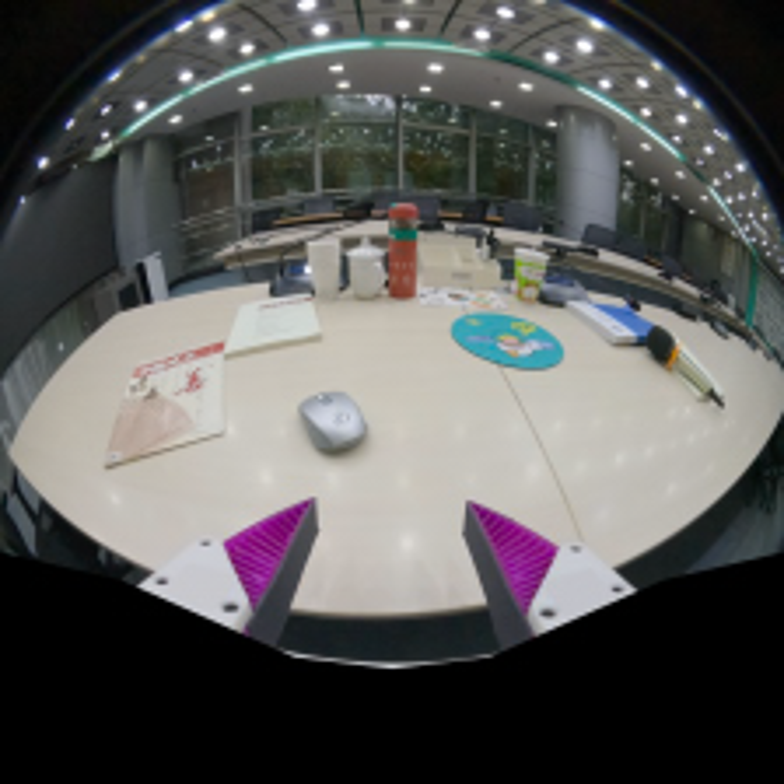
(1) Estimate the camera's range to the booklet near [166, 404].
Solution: 37.0 cm
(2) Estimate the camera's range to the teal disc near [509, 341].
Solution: 52.6 cm
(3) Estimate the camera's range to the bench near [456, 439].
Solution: 33.6 cm
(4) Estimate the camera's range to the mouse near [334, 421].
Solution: 31.8 cm
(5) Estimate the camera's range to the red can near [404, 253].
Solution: 62.9 cm
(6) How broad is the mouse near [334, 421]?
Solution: 6.1 cm
